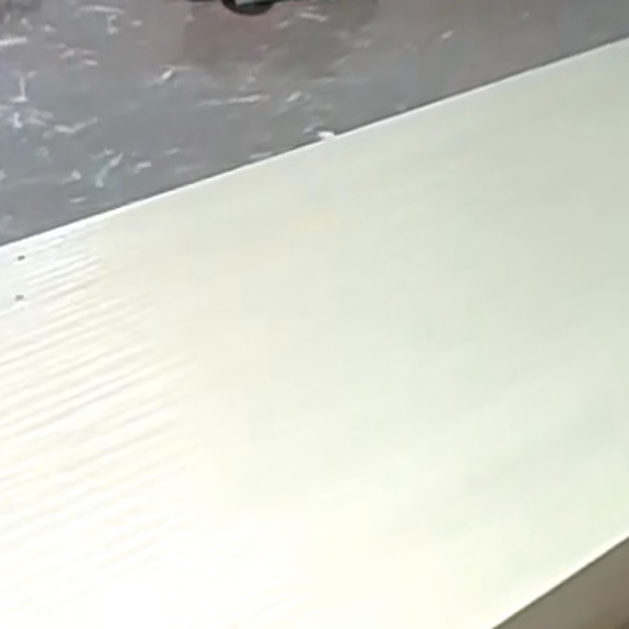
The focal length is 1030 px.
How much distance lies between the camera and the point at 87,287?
33.4 centimetres

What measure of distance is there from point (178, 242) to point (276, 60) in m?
0.484

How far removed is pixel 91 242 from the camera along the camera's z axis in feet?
1.157

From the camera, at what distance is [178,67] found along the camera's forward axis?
2.530ft

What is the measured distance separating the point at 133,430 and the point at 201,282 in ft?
0.208

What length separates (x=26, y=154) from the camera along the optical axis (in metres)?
0.688

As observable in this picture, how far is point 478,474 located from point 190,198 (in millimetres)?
152

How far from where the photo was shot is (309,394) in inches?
11.96

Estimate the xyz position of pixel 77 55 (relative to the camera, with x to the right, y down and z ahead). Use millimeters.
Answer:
(-186, -203, 791)

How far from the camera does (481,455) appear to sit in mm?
292

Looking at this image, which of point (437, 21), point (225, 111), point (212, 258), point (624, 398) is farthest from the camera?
point (437, 21)

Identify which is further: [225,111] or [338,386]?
[225,111]

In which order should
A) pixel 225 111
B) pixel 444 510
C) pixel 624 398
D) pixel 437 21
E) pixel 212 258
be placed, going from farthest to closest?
pixel 437 21 → pixel 225 111 → pixel 212 258 → pixel 624 398 → pixel 444 510

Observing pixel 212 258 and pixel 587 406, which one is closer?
pixel 587 406

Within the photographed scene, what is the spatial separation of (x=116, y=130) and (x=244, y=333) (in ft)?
1.400

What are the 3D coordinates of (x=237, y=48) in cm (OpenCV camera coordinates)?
(-6.0, -20.9, 79.8)

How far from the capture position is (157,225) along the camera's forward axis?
1.192 feet

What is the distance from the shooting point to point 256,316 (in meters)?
0.322

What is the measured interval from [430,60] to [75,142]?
30.3 cm

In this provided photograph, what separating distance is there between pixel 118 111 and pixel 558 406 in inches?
18.94

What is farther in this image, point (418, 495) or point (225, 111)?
point (225, 111)

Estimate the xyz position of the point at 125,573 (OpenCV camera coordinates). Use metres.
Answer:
(-0.048, 0.065, 0.261)

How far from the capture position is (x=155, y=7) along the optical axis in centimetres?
85.4
